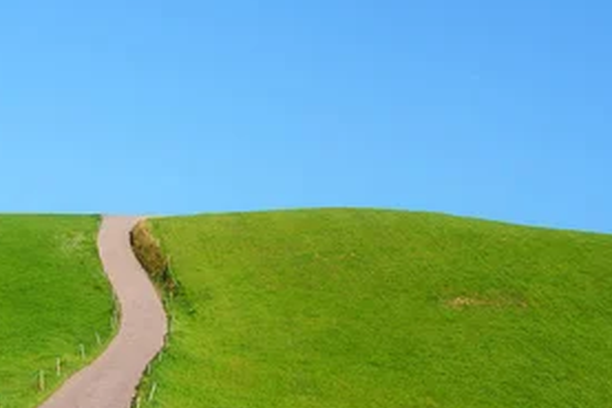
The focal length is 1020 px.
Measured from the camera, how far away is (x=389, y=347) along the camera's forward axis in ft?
187

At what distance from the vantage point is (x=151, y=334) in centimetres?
5953

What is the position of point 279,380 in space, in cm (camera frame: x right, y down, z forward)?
(-128, 862, 4955)

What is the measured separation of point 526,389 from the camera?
5121 cm

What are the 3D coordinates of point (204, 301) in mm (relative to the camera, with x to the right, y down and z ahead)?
(-6473, 6260, 65712)

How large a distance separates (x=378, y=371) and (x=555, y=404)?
917 centimetres

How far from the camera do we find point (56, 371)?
4934 centimetres

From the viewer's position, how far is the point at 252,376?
164 feet

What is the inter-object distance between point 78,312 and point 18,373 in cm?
1607

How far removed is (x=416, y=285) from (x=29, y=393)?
112ft

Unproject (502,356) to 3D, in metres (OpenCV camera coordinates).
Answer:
(11.04, 8.57, 56.58)

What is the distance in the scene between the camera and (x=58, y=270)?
7774 cm

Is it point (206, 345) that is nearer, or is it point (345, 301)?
point (206, 345)

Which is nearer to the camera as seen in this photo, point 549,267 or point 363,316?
point 363,316

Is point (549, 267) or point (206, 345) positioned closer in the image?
point (206, 345)

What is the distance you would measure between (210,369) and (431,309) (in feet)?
66.7

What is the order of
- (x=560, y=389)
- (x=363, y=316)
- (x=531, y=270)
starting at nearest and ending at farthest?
(x=560, y=389), (x=363, y=316), (x=531, y=270)

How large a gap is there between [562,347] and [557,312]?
25.4 ft

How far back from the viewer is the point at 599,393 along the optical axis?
51.3 meters

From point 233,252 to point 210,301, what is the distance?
1457 cm

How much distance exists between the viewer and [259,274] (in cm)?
7354

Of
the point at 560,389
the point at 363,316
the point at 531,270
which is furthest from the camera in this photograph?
the point at 531,270

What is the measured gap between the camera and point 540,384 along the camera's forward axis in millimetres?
52035
